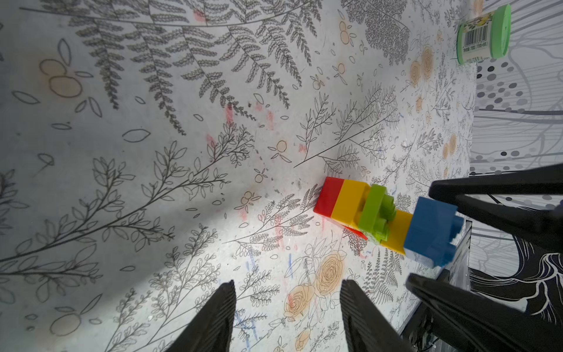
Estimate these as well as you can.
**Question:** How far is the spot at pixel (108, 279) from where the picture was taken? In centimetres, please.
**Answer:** 9.2

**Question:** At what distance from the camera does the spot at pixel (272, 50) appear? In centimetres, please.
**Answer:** 13.0

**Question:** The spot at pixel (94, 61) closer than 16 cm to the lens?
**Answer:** yes

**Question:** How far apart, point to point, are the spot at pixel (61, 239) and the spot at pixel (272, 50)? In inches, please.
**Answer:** 5.5

